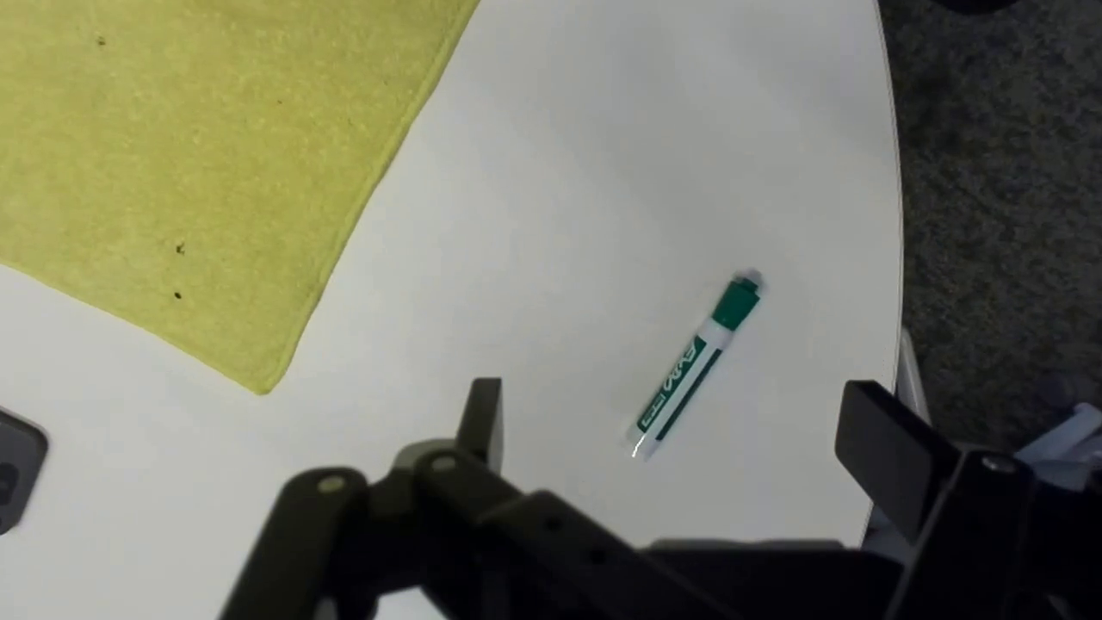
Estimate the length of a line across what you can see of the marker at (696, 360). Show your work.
Real span ~ 12.9 cm
Endpoints: (632, 455), (757, 272)
Span in pixels = sqrt((757 - 632)**2 + (455 - 272)**2) = 222 px
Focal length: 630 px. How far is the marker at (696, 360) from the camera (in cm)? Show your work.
Distance = focal length * real span / span in pixels = 630 * 12.9 / 222 = 36.6 cm
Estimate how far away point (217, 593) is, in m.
0.416
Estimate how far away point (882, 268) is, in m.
0.348
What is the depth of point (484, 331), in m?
0.366
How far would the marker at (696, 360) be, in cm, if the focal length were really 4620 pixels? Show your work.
Distance = focal length * real span / span in pixels = 4620 * 12.9 / 222 = 268.5 cm
